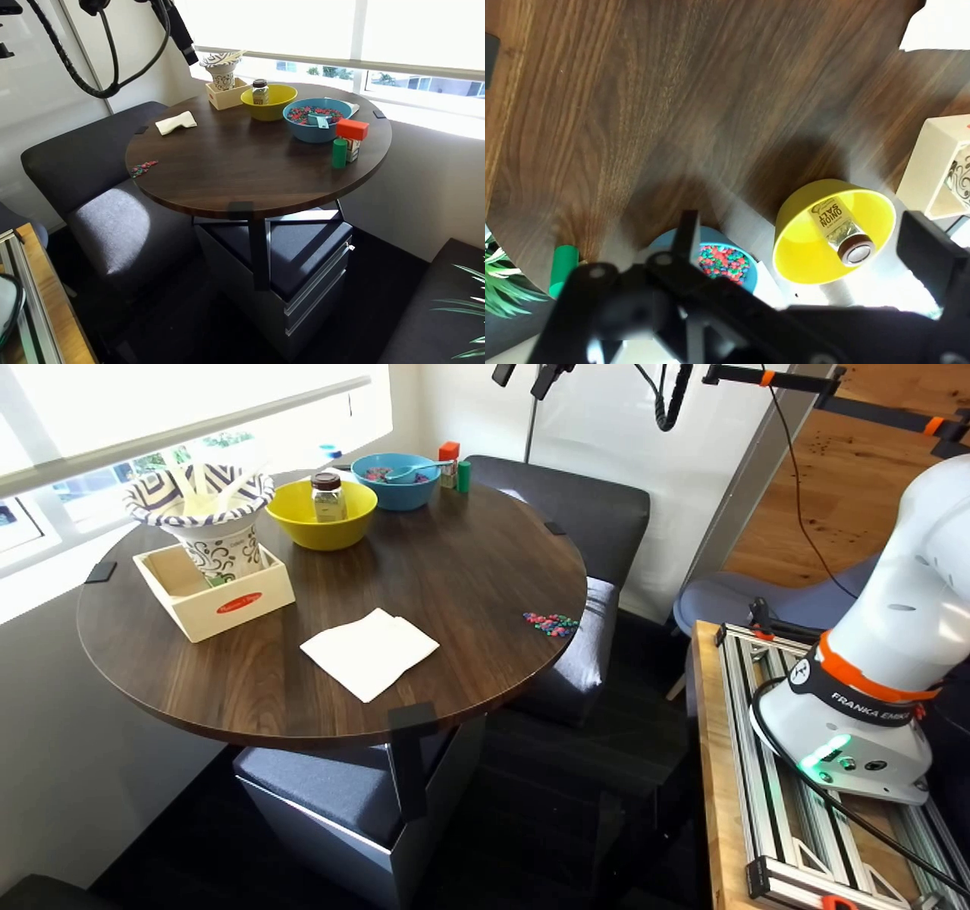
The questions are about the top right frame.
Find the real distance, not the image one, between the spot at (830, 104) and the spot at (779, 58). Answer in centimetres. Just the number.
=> 9.4
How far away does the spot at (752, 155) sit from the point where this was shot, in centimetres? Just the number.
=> 46.0
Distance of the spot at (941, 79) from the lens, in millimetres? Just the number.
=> 464
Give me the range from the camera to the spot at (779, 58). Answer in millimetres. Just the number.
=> 391
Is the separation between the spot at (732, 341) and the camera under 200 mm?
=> Yes.
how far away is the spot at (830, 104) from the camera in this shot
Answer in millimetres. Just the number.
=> 443
